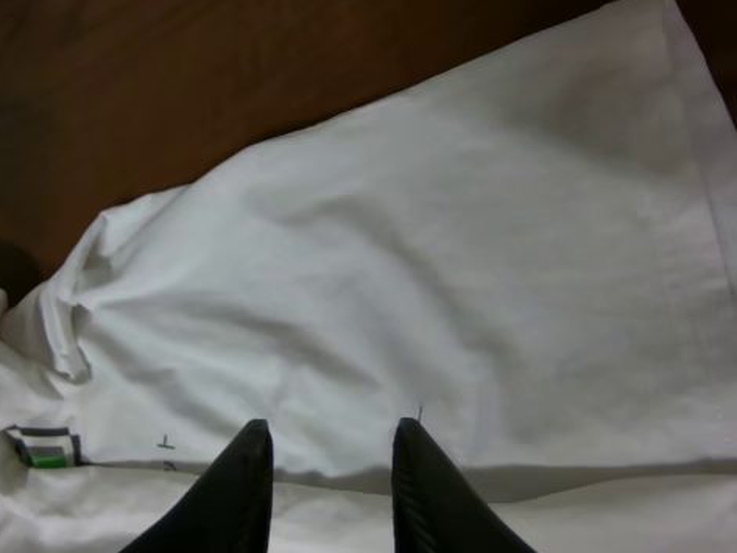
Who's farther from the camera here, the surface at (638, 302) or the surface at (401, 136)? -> It would be the surface at (401, 136).
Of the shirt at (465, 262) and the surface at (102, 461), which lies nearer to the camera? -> The shirt at (465, 262), I think.
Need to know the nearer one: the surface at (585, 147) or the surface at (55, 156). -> The surface at (585, 147) is nearer the lens.
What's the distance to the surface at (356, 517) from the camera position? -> That's 24.4 cm.
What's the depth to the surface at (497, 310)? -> Roughly 21.8 cm from the viewpoint.
